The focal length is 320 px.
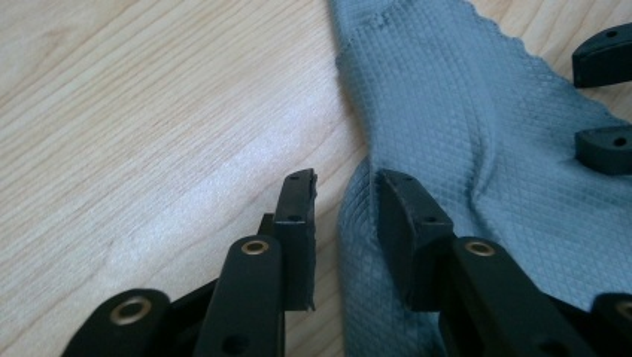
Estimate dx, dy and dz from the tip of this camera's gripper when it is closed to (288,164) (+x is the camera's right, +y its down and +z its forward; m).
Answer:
(-0.020, -0.013, 0.009)

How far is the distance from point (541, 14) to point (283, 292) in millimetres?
165

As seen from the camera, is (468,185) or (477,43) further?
(477,43)

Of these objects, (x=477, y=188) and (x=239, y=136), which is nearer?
(x=477, y=188)

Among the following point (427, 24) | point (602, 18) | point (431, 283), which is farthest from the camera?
point (602, 18)

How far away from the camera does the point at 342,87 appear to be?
13.2cm

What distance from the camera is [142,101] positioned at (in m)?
0.129

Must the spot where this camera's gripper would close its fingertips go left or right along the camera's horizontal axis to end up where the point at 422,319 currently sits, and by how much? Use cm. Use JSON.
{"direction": "right", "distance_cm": 1.8}

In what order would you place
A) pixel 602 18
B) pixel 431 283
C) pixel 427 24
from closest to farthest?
pixel 431 283
pixel 427 24
pixel 602 18

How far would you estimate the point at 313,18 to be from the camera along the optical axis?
0.464 feet

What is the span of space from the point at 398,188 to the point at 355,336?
0.137ft

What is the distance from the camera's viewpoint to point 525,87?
120 millimetres

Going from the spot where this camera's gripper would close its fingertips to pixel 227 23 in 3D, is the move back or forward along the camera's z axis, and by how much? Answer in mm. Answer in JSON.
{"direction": "forward", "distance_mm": 27}

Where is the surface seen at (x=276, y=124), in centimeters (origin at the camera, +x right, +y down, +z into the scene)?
(-1.6, -2.2, 12.7)

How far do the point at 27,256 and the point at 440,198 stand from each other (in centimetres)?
14.1

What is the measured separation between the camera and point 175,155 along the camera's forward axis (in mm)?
123

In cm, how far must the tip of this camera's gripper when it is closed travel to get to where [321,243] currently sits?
1.7

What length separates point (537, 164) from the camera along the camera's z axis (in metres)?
0.103

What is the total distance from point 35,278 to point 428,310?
127 millimetres

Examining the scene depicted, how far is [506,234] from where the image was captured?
9.6 centimetres

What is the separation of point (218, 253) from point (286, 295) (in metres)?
0.044

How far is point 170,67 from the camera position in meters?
0.134

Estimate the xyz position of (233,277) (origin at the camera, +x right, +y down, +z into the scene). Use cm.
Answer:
(-1.6, 1.9, 6.1)

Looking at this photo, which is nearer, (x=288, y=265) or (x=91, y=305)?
(x=288, y=265)

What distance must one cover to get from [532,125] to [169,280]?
0.477 feet

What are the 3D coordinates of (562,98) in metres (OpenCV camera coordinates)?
(0.092, -0.030, 0.120)

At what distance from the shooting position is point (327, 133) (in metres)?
0.127
